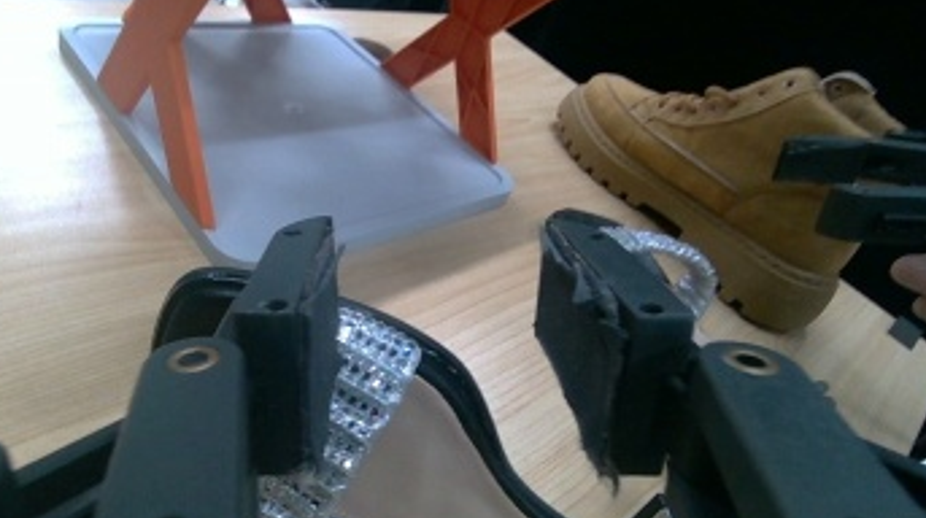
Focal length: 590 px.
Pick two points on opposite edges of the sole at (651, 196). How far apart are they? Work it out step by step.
Physical size ≈ 25.7 cm
Opposite edges: (559, 129), (816, 316)
Size in pixels = sqrt((816 - 559)^2 + (316 - 129)^2) = 318 px
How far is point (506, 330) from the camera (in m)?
0.337
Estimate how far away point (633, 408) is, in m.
0.084
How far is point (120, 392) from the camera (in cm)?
23.5
